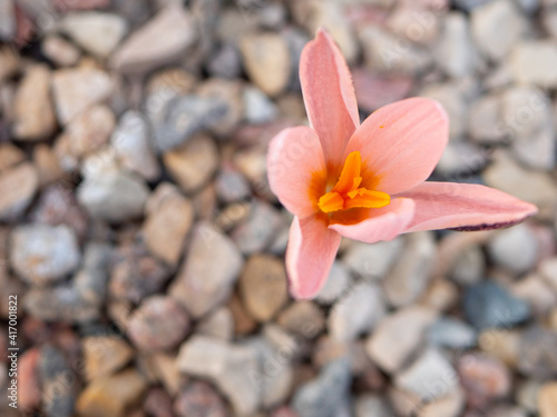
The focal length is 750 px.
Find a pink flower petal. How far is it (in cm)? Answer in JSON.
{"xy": [329, 96], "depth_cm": 14.7}
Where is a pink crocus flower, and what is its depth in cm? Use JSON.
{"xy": [365, 172], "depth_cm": 15.0}
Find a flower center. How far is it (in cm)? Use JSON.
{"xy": [351, 190], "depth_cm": 14.5}
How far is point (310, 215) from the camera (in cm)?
14.7
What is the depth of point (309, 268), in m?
0.134
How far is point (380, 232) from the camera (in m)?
0.129
